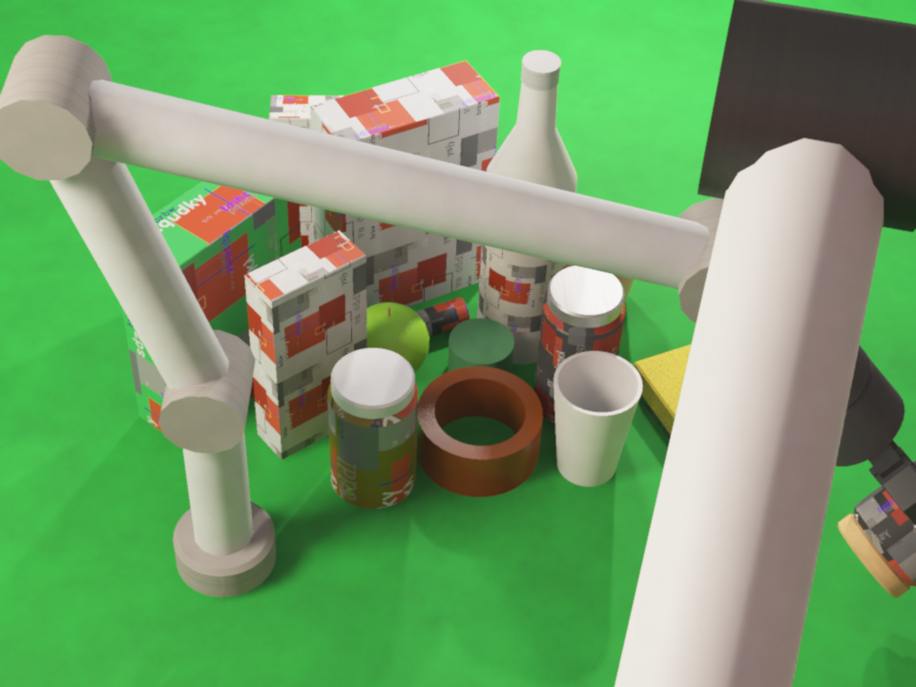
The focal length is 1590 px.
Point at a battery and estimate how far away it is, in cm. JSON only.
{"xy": [444, 316], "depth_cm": 143.7}
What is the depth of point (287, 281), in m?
1.224
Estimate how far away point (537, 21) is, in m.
1.814
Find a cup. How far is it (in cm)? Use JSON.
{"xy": [589, 432], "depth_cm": 127.3}
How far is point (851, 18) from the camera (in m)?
0.587
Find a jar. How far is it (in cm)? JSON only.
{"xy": [883, 541], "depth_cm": 117.5}
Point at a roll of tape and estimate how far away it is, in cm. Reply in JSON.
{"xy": [486, 402], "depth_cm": 136.9}
